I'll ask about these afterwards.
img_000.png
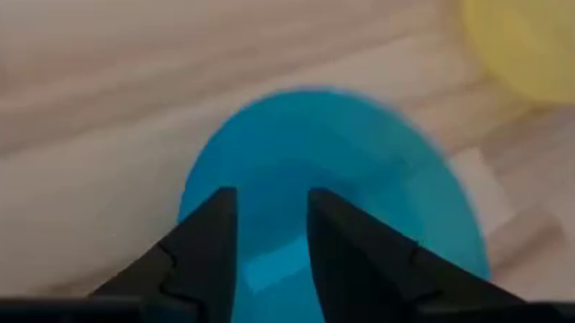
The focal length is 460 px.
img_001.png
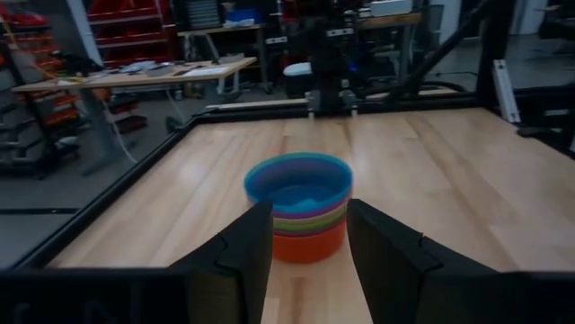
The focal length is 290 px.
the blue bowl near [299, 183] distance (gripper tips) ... 26.7 cm
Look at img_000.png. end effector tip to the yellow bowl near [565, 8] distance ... 31.6 cm
